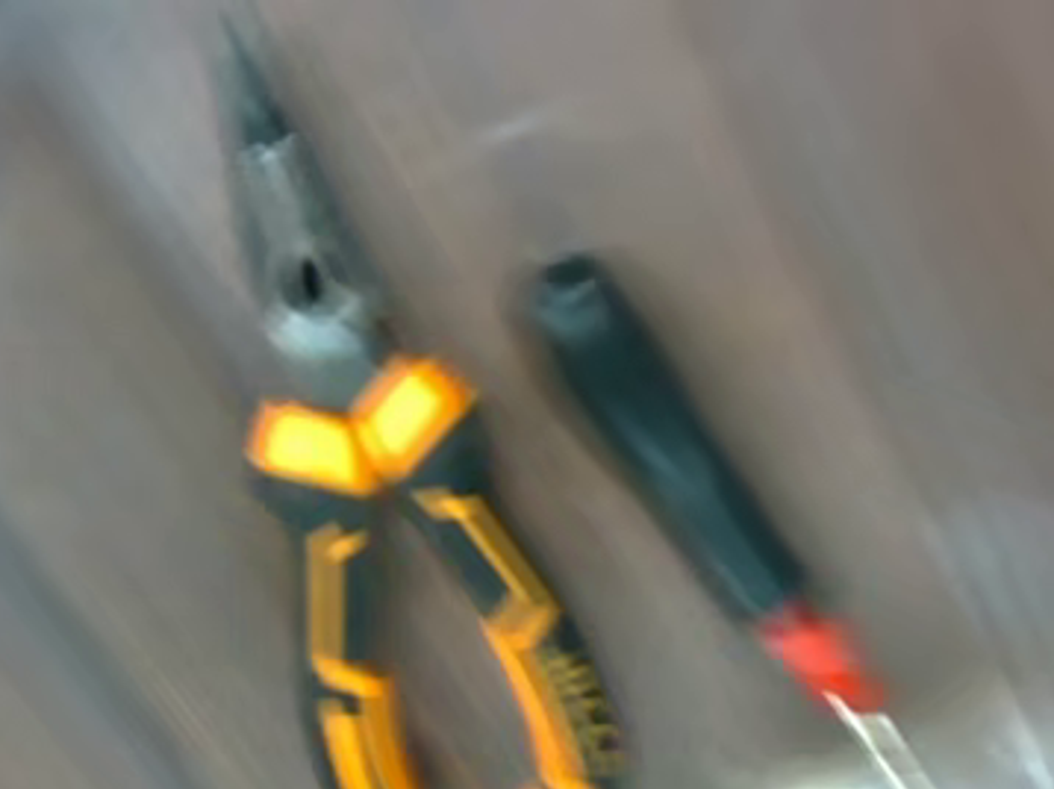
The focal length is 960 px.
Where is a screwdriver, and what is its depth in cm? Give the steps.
Location: (590, 325)
Edge pixels: (707, 582), (779, 536)
Apparent size = √((779 - 707)² + (582 - 536)²) = 85 px
Actual size ≈ 1.6 cm
Depth = focal length × actual size / apparent size = 960 × 1.6 / 85 = 18.1 cm
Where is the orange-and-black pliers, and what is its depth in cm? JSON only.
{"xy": [366, 440], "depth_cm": 16.1}
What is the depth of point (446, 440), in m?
0.162
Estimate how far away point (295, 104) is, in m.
0.166
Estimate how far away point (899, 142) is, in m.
0.165
